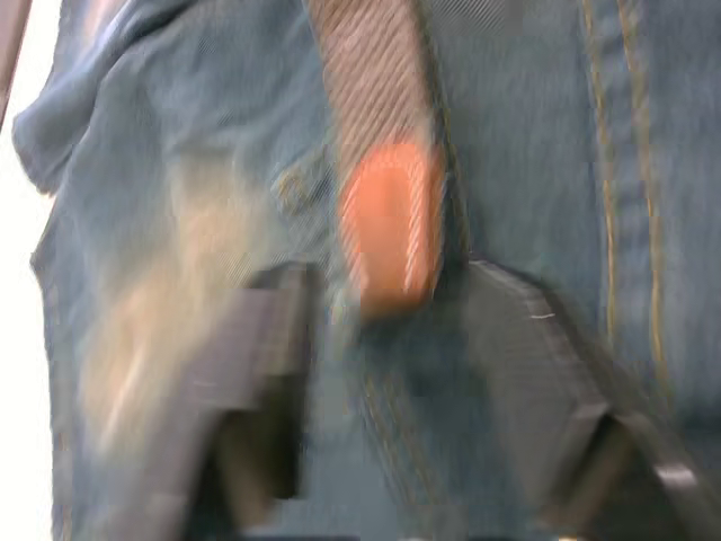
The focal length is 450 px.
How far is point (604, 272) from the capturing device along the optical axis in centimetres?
9.0

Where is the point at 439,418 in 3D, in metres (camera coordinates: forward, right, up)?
(0.109, 0.020, -0.037)

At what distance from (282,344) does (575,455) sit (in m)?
0.045

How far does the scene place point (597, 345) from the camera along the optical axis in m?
0.070

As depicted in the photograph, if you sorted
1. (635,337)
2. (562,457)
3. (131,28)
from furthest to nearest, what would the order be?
(131,28)
(635,337)
(562,457)

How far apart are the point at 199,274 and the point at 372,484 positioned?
0.325 feet

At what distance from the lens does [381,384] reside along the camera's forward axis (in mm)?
117

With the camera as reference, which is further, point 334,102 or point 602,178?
point 334,102

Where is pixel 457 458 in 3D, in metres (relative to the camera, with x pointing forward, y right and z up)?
(0.107, 0.024, -0.045)

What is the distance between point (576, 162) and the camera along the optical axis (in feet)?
0.318

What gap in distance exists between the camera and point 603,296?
89mm

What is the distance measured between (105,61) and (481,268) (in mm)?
209

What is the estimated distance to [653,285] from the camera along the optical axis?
84 mm

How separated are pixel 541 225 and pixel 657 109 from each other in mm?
31

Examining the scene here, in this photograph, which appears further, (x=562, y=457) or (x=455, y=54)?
(x=455, y=54)

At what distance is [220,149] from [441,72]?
91mm

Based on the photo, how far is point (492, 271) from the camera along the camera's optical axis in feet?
0.310

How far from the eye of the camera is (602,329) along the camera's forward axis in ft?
0.288

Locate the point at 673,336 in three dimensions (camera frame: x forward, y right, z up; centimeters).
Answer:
(7.9, 5.7, -1.2)

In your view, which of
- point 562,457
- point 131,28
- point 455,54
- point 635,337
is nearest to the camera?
point 562,457

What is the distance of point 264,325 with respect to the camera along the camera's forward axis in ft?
0.224

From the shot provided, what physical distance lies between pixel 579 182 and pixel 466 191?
0.081 feet

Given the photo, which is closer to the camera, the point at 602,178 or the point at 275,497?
the point at 275,497
